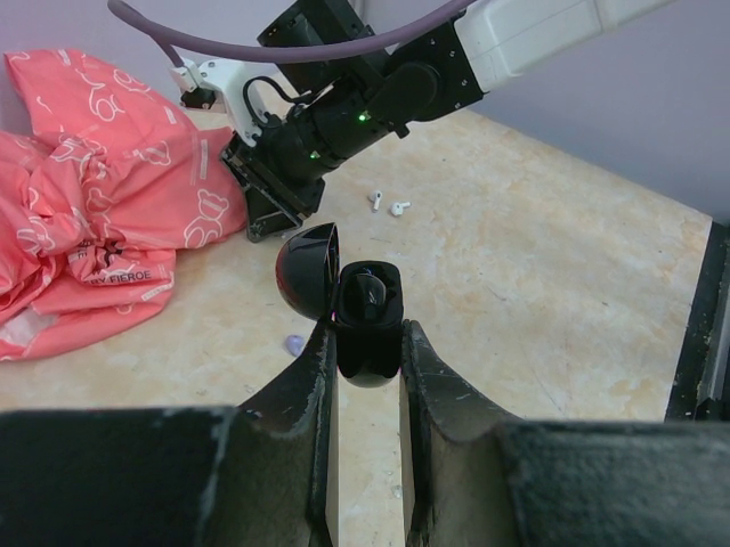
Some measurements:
between point (429, 113) and point (426, 372) which is further from camera
Format: JSON

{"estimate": "point (429, 113)"}

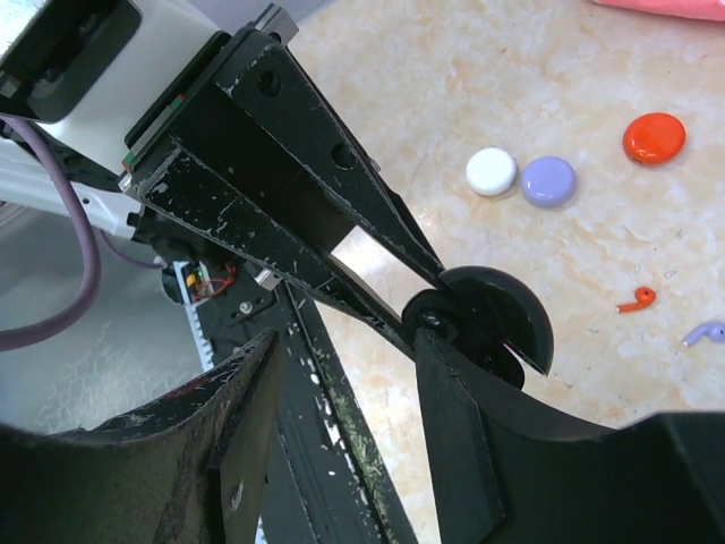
between point (142, 232) and point (105, 299) which is further from camera
Format: JSON

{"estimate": "point (105, 299)"}

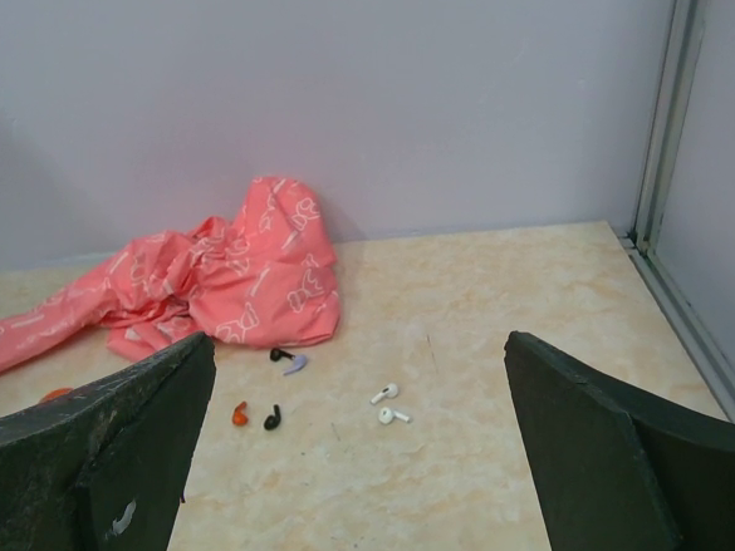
between point (123, 480) and point (445, 530) which is further from camera
Format: JSON

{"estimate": "point (445, 530)"}

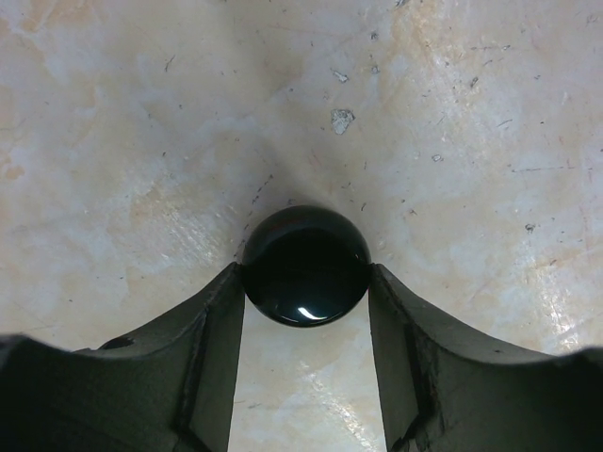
between point (358, 141) and point (168, 415) which is further from camera
Format: JSON

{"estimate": "point (358, 141)"}

